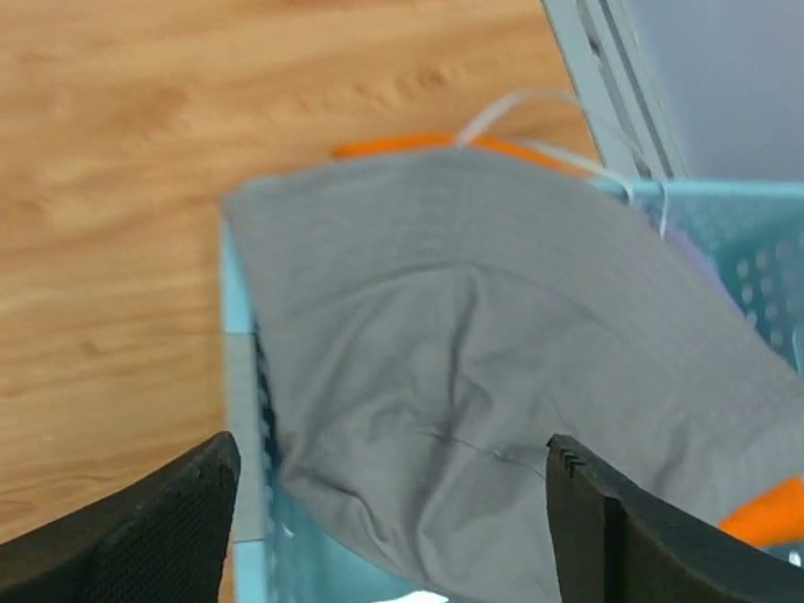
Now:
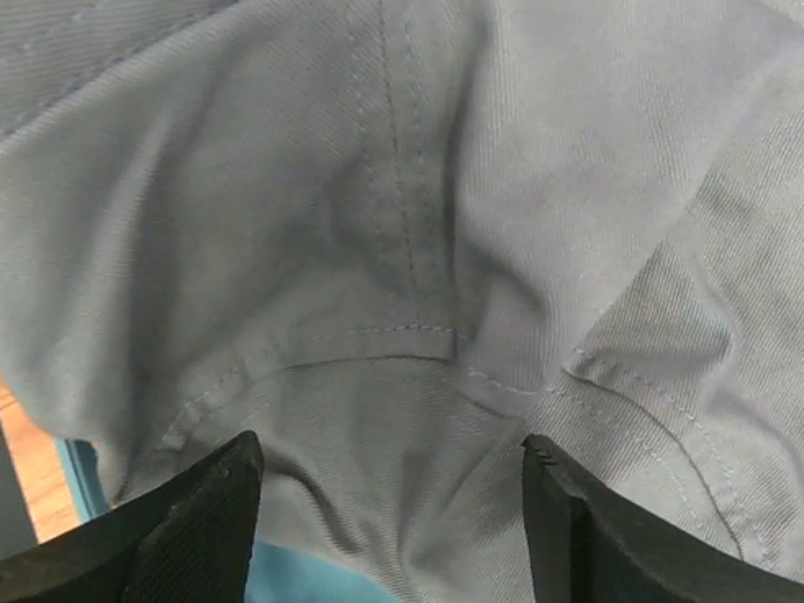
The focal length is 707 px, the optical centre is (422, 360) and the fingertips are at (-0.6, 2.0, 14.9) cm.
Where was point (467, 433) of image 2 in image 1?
[450, 474]
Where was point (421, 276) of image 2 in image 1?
[435, 396]
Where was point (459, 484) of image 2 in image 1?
[444, 503]
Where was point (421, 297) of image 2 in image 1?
[434, 407]
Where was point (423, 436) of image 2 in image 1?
[427, 478]
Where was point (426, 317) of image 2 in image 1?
[435, 415]
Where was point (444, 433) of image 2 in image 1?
[438, 475]
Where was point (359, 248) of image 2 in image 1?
[411, 379]
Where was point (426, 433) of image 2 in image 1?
[429, 476]
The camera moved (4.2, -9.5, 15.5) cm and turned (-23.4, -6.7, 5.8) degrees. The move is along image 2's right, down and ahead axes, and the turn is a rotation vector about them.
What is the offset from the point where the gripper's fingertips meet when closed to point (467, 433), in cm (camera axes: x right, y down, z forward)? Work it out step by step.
In image 1: (450, 474)
Lens distortion: small
With the camera's turn undone = (450, 474) rotated by (23.4, 6.7, -5.8) degrees = (533, 172)
Parallax in y = 172 - 433 = -261 px
Pixels from centre = 172 - 360 = -188 px
Depth = (focal length * move down - pixels from centre * move ahead) / parallax = (707 * (-9.5) - (-188) * 15.5) / (-261) = (-6716.5 - (-2914)) / (-261) = -3802.5 / (-261) = 14.6 cm
Right of the camera = (x - centre x) * depth / focal length = (467 - 422) * 14.6 / 707 = 0.9 cm
Down from the camera = (y - centre y) * depth / focal length = (433 - 360) * 14.6 / 707 = 1.5 cm
From the fingertips = (right, down, depth) - fingertips = (0.9, 1.5, 14.6) - (-0.6, 2.0, 14.9) = (1.5, -0.5, -0.3) cm
Between the fingers? yes
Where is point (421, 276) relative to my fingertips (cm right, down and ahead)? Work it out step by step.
In image 1: (435, 396)
Lens distortion: small
With the camera's turn undone = (435, 396) rotated by (23.4, 6.7, -5.8) degrees = (511, 89)
Parallax in y = 89 - 276 = -187 px
Pixels from centre = 89 - 360 = -271 px
Depth = (focal length * move down - pixels from centre * move ahead) / parallax = (707 * (-9.5) - (-271) * 15.5) / (-187) = (-6716.5 - (-4200.5)) / (-187) = -2516 / (-187) = 13.5 cm
Right of the camera = (x - centre x) * depth / focal length = (421 - 422) * 13.5 / 707 = 0.0 cm
Down from the camera = (y - centre y) * depth / focal length = (276 - 360) * 13.5 / 707 = -1.6 cm
From the fingertips = (right, down, depth) - fingertips = (0.0, -1.6, 13.5) - (-0.6, 2.0, 14.9) = (0.6, -3.6, -1.4) cm
Between the fingers? no
